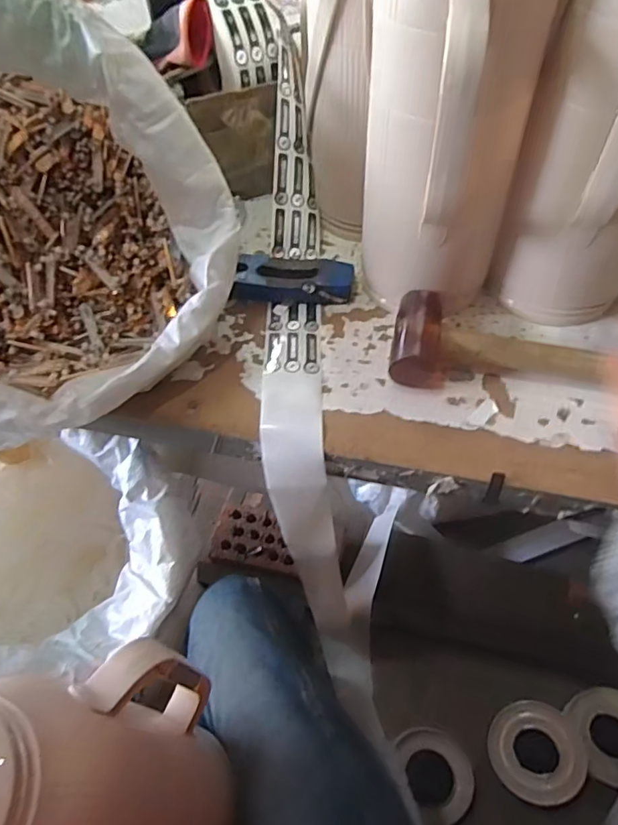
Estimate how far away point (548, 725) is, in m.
0.79
